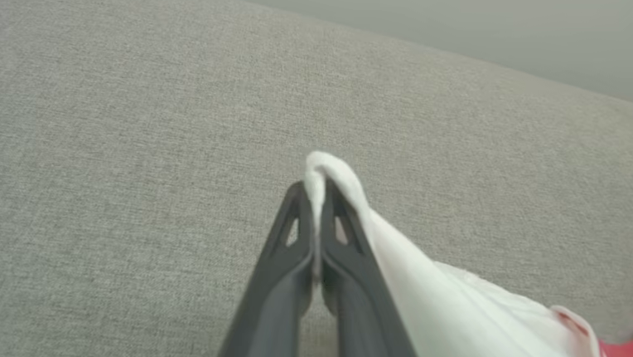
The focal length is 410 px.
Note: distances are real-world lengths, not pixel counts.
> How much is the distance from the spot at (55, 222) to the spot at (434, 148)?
It's about 0.220 metres.
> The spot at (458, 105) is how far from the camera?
0.323 metres.
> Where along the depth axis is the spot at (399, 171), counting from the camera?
That's 0.246 metres.
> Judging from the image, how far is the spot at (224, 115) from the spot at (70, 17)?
My estimate is 0.145 metres.
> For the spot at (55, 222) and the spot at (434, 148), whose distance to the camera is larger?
The spot at (434, 148) is farther.
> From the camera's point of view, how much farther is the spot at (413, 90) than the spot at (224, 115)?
Approximately 0.082 metres.
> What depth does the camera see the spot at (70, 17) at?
Around 0.273 metres.
